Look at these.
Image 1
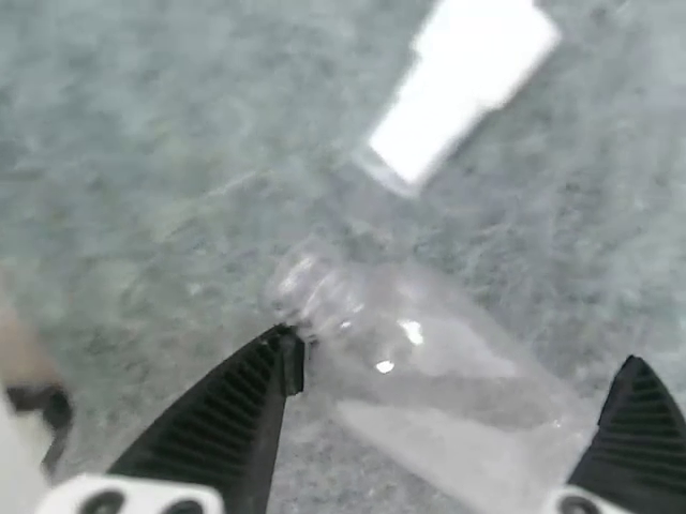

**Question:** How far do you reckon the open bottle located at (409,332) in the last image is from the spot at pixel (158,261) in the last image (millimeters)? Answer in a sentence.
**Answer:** It's about 69 millimetres.

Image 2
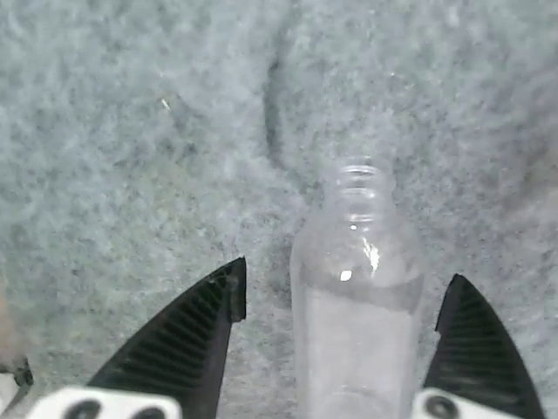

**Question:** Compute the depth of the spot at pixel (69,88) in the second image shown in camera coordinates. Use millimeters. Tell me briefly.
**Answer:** 124 millimetres, roughly.

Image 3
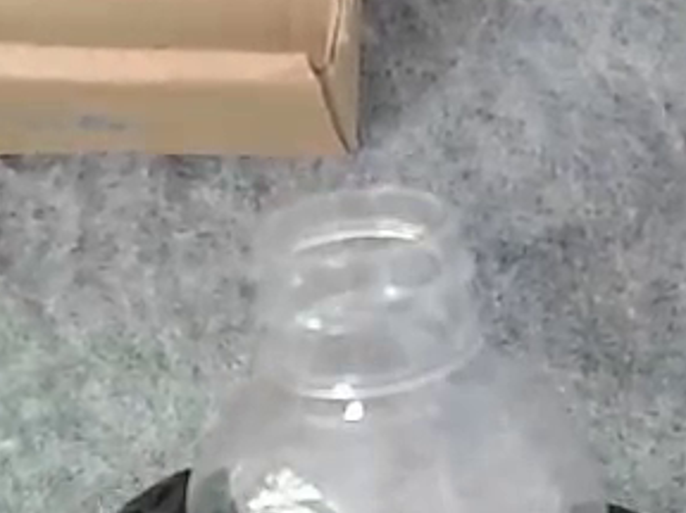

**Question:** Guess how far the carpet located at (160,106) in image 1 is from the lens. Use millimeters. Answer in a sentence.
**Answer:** I'd say 111 millimetres.

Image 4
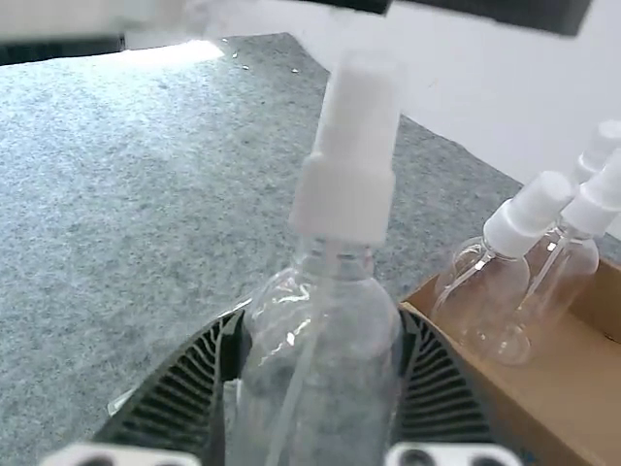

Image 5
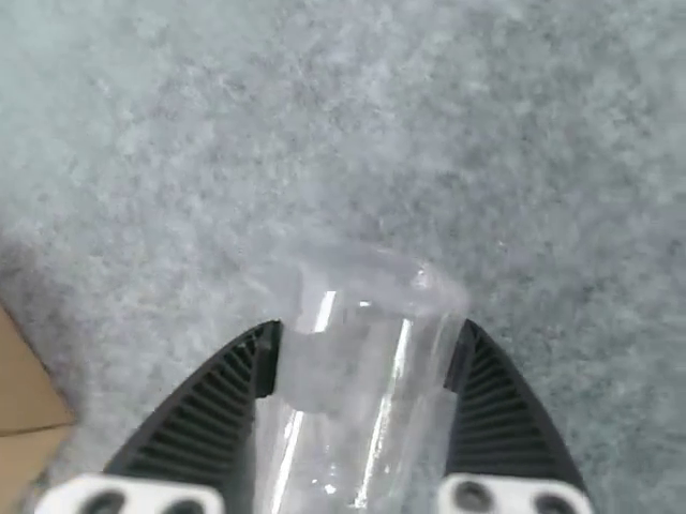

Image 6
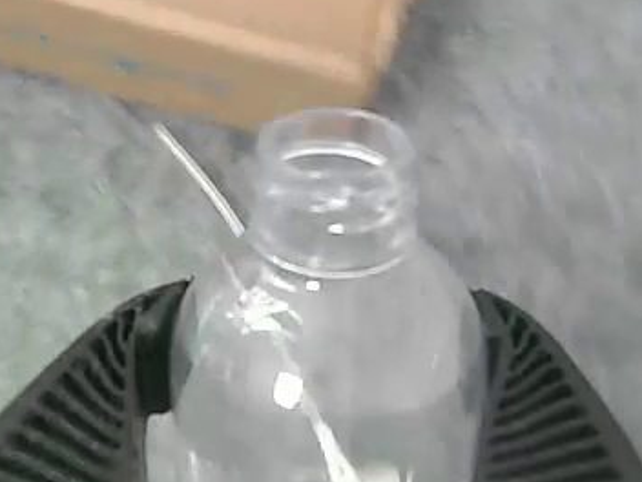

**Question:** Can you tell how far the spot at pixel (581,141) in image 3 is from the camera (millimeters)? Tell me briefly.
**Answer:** Somewhere near 196 millimetres.

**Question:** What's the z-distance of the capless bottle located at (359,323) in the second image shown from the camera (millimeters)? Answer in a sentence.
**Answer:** Its depth is about 150 millimetres.

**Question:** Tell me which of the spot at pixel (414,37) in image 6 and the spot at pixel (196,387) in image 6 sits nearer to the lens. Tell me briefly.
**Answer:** The spot at pixel (196,387) in image 6, it seems.

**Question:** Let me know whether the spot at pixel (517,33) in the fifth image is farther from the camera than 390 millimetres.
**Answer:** No

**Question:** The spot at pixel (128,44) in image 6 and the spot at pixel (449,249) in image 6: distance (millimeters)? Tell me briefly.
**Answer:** 114 millimetres or so.

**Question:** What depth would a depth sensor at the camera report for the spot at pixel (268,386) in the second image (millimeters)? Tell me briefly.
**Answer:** 179 millimetres.

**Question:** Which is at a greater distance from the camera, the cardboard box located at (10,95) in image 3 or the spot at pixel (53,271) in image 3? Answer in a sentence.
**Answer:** The spot at pixel (53,271) in image 3 is more distant.

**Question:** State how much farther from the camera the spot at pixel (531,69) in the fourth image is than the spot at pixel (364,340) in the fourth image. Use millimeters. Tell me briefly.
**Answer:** Looks like 319 millimetres.

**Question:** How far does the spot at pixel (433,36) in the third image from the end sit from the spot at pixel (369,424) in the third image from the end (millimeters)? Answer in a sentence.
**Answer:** I'd say 476 millimetres.

